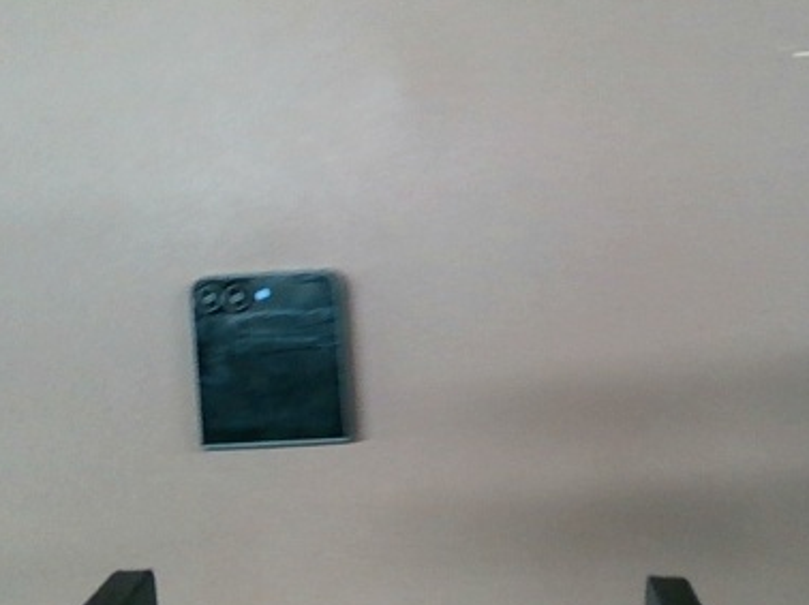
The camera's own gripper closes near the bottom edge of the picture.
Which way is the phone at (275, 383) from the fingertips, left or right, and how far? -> Just about 79 millimetres to the left.
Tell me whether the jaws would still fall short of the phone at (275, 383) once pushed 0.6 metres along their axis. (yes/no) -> No.
